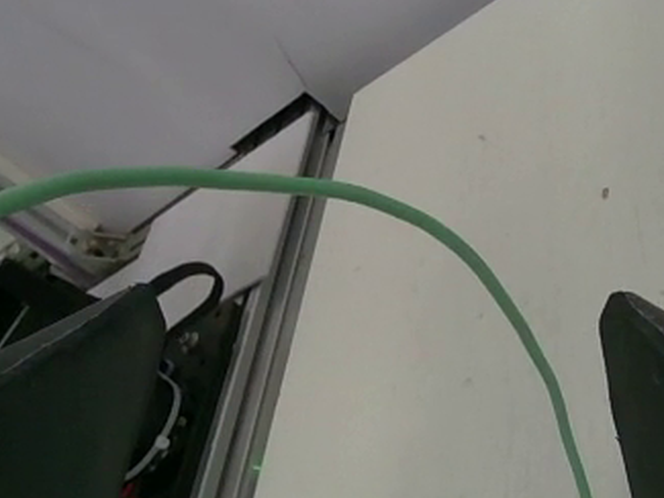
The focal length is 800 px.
Need to know if the surface at 70,409 is further from the camera than the surface at 252,233. Return a boolean.
false
what is distance of the surface at 101,70 to the camera
In mm, please.
about 708 millimetres
Figure out whether the surface at 191,3 or the surface at 577,64 is nearer the camera.
the surface at 577,64
distance the surface at 135,280 and the surface at 70,409
In mm, please.
about 642 millimetres
Tell me how far into the scene the surface at 135,280 sits, measured from the camera. In mm, please.
about 743 millimetres
Say the depth of the surface at 313,168. In mm, please.
about 643 millimetres
Could you tell me how far apart the surface at 191,3 and the surface at 577,64 really are, in mm?
about 341 millimetres
How far is the surface at 313,168 from the surface at 101,70, in mm?
about 216 millimetres
